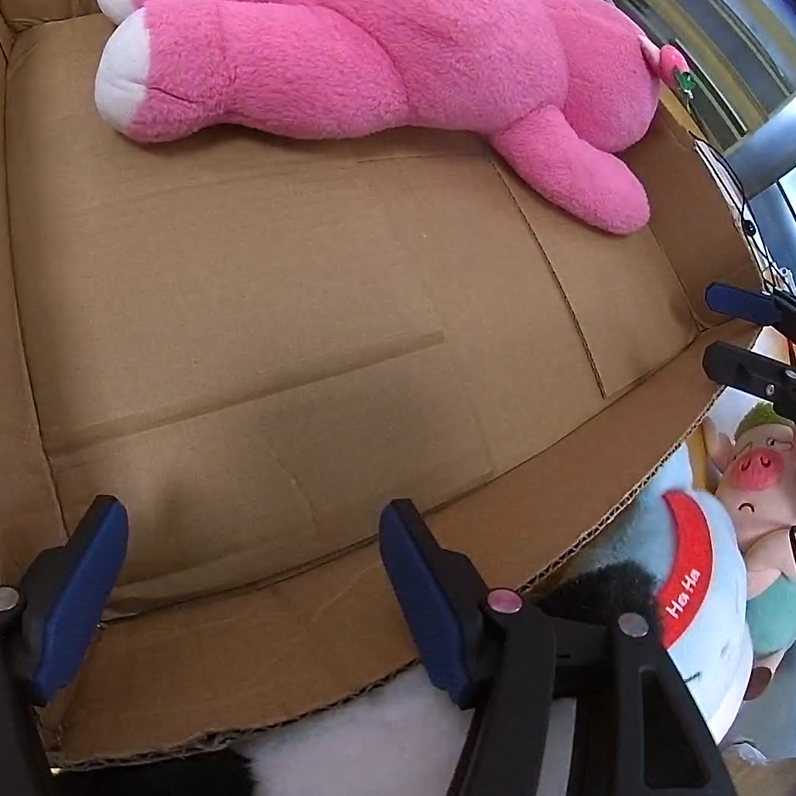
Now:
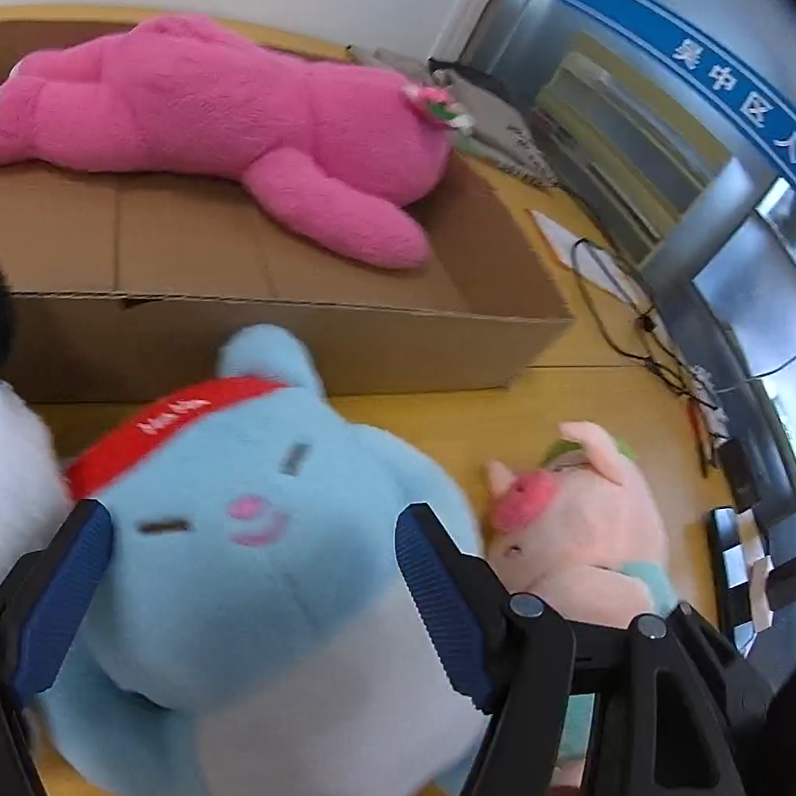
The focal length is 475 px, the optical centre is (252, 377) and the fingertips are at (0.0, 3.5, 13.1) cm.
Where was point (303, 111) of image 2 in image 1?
[563, 62]
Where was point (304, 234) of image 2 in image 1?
[568, 211]
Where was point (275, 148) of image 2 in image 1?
[539, 108]
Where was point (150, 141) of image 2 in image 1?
[416, 104]
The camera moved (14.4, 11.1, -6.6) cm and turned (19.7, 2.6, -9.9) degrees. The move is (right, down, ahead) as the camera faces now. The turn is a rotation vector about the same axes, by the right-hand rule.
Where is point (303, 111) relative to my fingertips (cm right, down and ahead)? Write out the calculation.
Same point in image 1: (563, 62)
Lens distortion: too large to triangulate
Depth by eye ≈ 28.7 cm
Right of the camera ≈ 3.5 cm
Down from the camera ≈ -18.2 cm
Offset = (right, down, depth) - fingertips = (3.5, -18.2, 28.7) - (0.0, 3.5, 13.1) = (3.5, -21.7, 15.6) cm
Would the fingertips close on that exact spot? no
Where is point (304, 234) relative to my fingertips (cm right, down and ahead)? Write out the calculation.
Same point in image 1: (568, 211)
Lens distortion: too large to triangulate
Depth by eye ≈ 31.2 cm
Right of the camera ≈ 3.6 cm
Down from the camera ≈ -9.7 cm
Offset = (right, down, depth) - fingertips = (3.6, -9.7, 31.2) - (0.0, 3.5, 13.1) = (3.6, -13.2, 18.1) cm
Would the fingertips close on that exact spot? no
